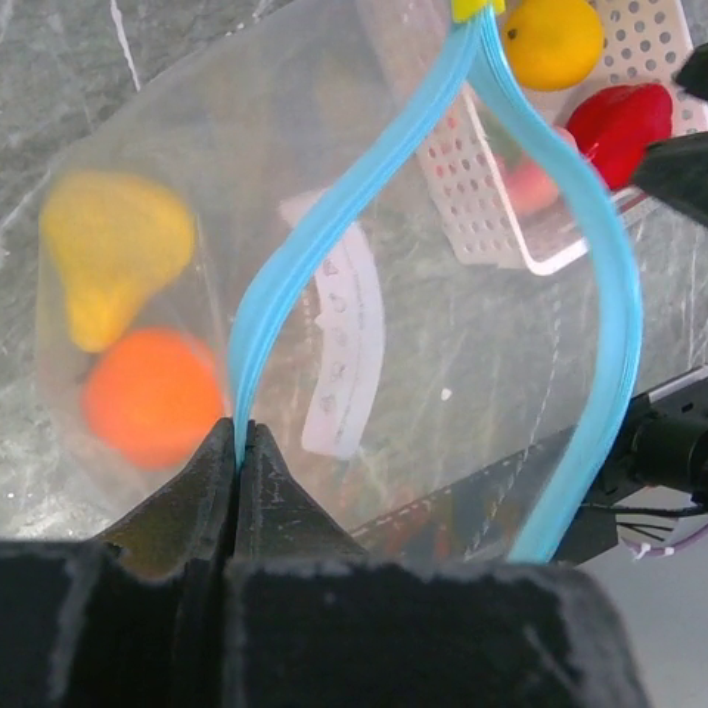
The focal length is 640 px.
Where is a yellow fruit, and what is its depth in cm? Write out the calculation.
Pixel: (115, 220)
Opposite edges: (47, 195), (153, 295)
Size in pixels = sqrt((153 - 47)^2 + (295 - 195)^2) = 146 px
Physical size: about 8.7 cm
Depth = focal length * physical size / size in pixels = 640 * 8.7 / 146 = 38.1 cm
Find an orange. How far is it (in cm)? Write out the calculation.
Pixel: (151, 401)
Opposite edges: (114, 449), (196, 339)
Size in pixels = sqrt((196 - 114)^2 + (449 - 339)^2) = 137 px
Physical size: about 8.5 cm
Depth = focal length * physical size / size in pixels = 640 * 8.5 / 137 = 39.7 cm
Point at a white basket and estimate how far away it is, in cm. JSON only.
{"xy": [537, 244], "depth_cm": 45.0}
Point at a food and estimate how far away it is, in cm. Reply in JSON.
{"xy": [620, 121], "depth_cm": 46.8}
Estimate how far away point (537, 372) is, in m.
0.54
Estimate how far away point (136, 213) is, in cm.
39.6
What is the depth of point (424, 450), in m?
0.50
